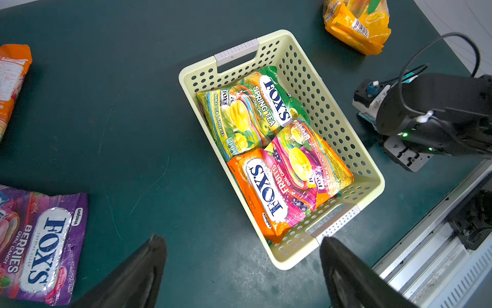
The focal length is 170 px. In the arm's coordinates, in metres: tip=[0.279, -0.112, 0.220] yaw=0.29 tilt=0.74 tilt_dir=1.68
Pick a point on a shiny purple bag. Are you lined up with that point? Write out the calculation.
Shiny purple bag: at (45, 245)
Going straight down, the gripper lands at: (224, 213)
Error right in the picture ≈ -0.235 m
Error up in the picture ≈ -0.032 m
Picture right, in the arm's axes = (cos(yaw), sin(yaw)) = (cos(0.29), sin(0.29)) = (0.958, 0.286)
Picture up, in the arm's axes = (-sin(yaw), cos(yaw)) = (-0.286, 0.958)
Move = error right · picture right + error up · picture up = -0.235 · (0.958, 0.286) + (-0.032) · (-0.286, 0.958) = (-0.216, -0.098) m
Goal = tip + move = (0.279, -0.112) + (-0.216, -0.098) = (0.063, -0.210) m
Length of the move = √((-0.216)² + (-0.098)²) = 0.237 m
Lined up (within 0.02 m)? 0.237 ≥ 0.02, so no
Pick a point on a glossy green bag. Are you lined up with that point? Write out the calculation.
Glossy green bag: at (248, 111)
Going straight down, the gripper lands at: (224, 213)
Error right in the picture ≈ 0.034 m
Error up in the picture ≈ 0.159 m
Picture right, in the arm's axes = (cos(yaw), sin(yaw)) = (cos(0.29), sin(0.29)) = (0.958, 0.286)
Picture up, in the arm's axes = (-sin(yaw), cos(yaw)) = (-0.286, 0.958)
Move = error right · picture right + error up · picture up = 0.034 · (0.958, 0.286) + 0.159 · (-0.286, 0.958) = (-0.013, 0.162) m
Goal = tip + move = (0.279, -0.112) + (-0.013, 0.162) = (0.266, 0.050) m
Length of the move = √((-0.013)² + 0.162²) = 0.163 m
Lined up (within 0.02 m)? 0.163 ≥ 0.02, so no
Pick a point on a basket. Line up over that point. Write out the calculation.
Basket: at (327, 107)
Going straight down, the gripper lands at: (224, 213)
Error right in the picture ≈ 0.166 m
Error up in the picture ≈ 0.164 m
Picture right, in the arm's axes = (cos(yaw), sin(yaw)) = (cos(0.29), sin(0.29)) = (0.958, 0.286)
Picture up, in the arm's axes = (-sin(yaw), cos(yaw)) = (-0.286, 0.958)
Move = error right · picture right + error up · picture up = 0.166 · (0.958, 0.286) + 0.164 · (-0.286, 0.958) = (0.112, 0.205) m
Goal = tip + move = (0.279, -0.112) + (0.112, 0.205) = (0.391, 0.093) m
Length of the move = √(0.112² + 0.205²) = 0.234 m
Lined up to begin with (within 0.02 m)? 0.234 ≥ 0.02, so no
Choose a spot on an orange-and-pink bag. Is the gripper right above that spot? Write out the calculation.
Orange-and-pink bag: at (287, 185)
Going straight down, the gripper lands at: (224, 213)
Error right in the picture ≈ 0.092 m
Error up in the picture ≈ 0.040 m
Picture right, in the arm's axes = (cos(yaw), sin(yaw)) = (cos(0.29), sin(0.29)) = (0.958, 0.286)
Picture up, in the arm's axes = (-sin(yaw), cos(yaw)) = (-0.286, 0.958)
Move = error right · picture right + error up · picture up = 0.092 · (0.958, 0.286) + 0.040 · (-0.286, 0.958) = (0.077, 0.065) m
Goal = tip + move = (0.279, -0.112) + (0.077, 0.065) = (0.356, -0.047) m
Length of the move = √(0.077² + 0.065²) = 0.101 m
Lined up (within 0.02 m)? 0.101 ≥ 0.02, so no
